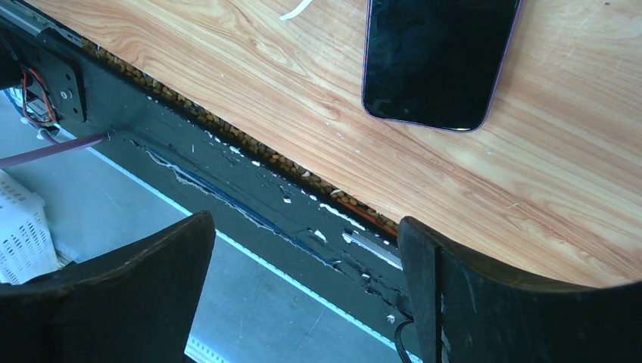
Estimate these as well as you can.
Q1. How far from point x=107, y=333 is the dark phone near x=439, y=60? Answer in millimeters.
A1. 177

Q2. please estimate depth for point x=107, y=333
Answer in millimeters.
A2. 75

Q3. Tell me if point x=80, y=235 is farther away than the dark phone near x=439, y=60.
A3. yes

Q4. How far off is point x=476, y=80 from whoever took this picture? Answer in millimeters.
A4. 167

